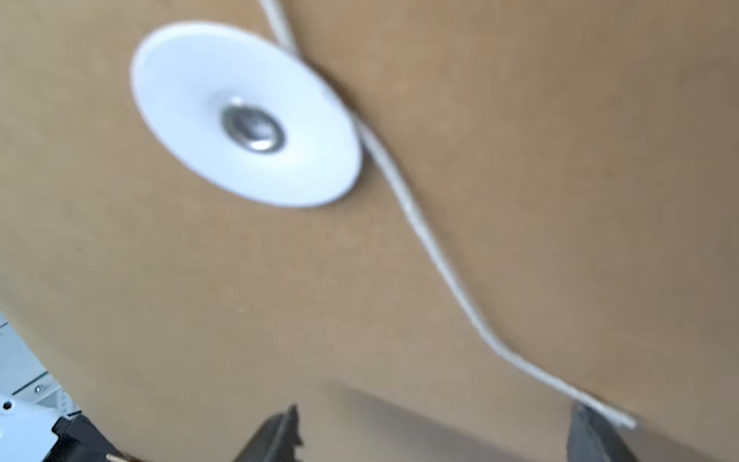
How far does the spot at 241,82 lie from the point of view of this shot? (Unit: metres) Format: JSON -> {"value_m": 0.063}
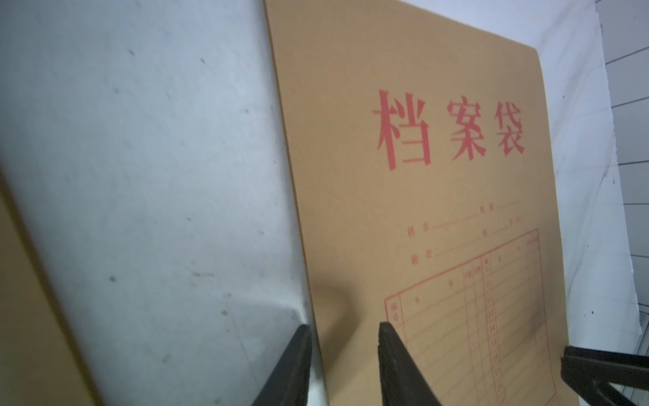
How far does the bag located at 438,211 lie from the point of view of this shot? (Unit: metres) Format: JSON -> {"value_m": 0.134}
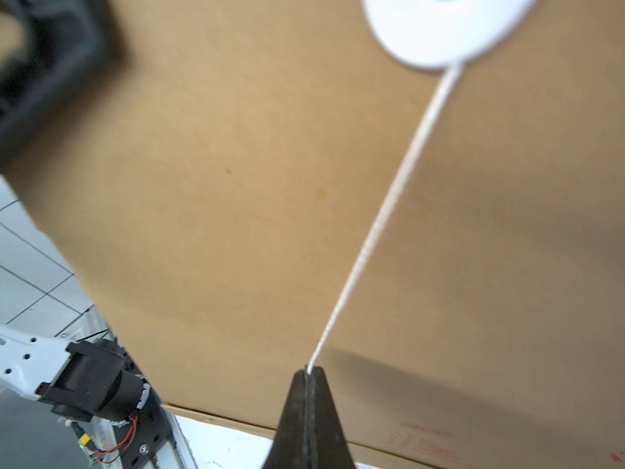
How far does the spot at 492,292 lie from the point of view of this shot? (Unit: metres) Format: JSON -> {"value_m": 0.080}
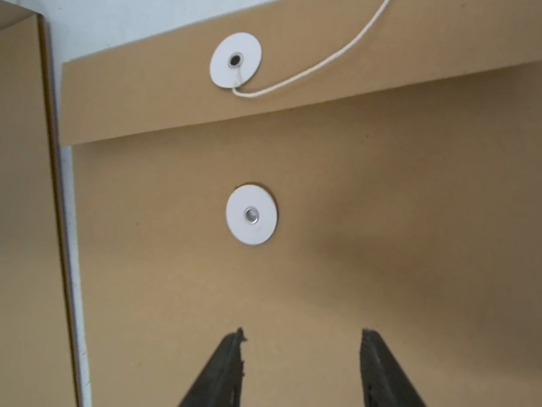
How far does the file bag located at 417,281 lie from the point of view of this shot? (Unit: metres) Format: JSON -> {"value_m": 0.116}
